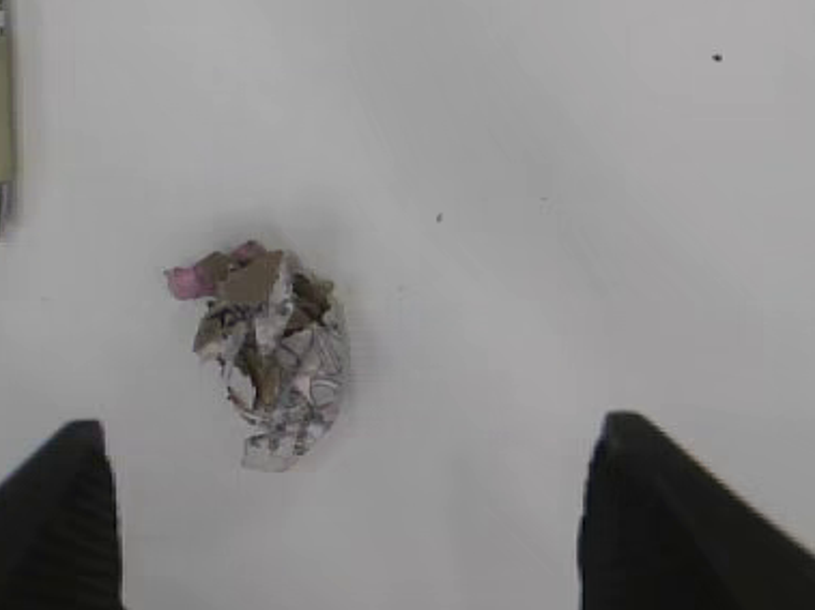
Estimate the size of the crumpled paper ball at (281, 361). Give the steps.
Real span ~ 5.4 cm
Opposite edges: (233, 247), (315, 441)
Apparent span = sqrt((315 - 233)**2 + (441 - 247)**2) = 211 px
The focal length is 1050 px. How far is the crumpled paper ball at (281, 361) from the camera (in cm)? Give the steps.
Depth = focal length * real span / apparent span = 1050 * 5.4 / 211 = 26.9 cm
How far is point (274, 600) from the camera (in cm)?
29.2
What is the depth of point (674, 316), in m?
0.276
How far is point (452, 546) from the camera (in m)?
0.287
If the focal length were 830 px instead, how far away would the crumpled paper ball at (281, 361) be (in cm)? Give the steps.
Depth = focal length * real span / apparent span = 830 * 5.4 / 211 = 21.2 cm
